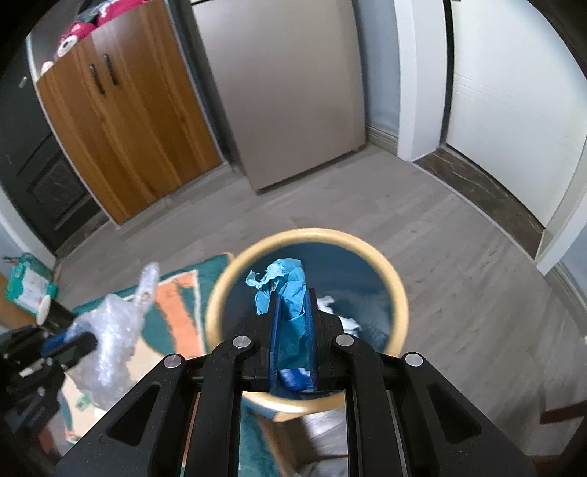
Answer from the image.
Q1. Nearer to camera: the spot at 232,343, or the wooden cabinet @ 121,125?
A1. spot at 232,343

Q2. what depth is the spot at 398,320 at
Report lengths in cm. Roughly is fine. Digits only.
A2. 23

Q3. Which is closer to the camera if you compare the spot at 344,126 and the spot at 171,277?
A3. spot at 171,277

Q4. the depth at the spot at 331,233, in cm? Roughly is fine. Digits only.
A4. 34

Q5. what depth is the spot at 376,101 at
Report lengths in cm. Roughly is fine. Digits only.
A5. 82

